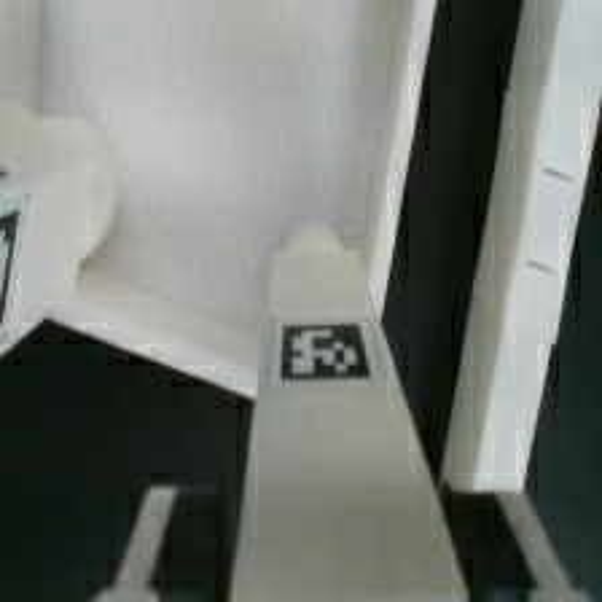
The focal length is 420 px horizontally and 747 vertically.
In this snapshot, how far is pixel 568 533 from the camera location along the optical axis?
21.0 centimetres

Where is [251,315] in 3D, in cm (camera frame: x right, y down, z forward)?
(-2.4, 0.5, 19.1)

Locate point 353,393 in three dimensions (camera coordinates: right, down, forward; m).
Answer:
(0.010, 0.011, 0.084)

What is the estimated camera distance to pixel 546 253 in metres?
0.161

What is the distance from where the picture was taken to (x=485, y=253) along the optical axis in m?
0.184

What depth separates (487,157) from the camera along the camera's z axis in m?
0.184

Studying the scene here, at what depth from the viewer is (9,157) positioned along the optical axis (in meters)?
0.122

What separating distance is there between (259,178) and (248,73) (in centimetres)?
2.5

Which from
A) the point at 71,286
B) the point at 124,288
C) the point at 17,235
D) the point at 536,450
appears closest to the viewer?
the point at 17,235

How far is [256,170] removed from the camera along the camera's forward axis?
182 mm

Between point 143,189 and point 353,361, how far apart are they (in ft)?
0.410

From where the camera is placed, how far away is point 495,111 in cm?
18.2

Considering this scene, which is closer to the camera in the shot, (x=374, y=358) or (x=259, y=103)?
(x=374, y=358)

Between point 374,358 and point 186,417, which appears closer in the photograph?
point 374,358

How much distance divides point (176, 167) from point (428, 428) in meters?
0.133

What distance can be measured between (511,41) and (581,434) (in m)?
0.110

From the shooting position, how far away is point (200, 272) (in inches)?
7.39

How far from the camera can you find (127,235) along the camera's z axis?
7.29 inches

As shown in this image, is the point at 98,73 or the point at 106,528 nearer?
the point at 98,73

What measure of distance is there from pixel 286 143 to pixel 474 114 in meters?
0.081

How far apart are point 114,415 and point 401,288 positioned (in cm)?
13.7

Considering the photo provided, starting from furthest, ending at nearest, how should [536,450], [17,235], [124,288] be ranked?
[536,450] → [124,288] → [17,235]

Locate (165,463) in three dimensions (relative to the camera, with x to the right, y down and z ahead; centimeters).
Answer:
(-6.7, 4.5, 20.2)
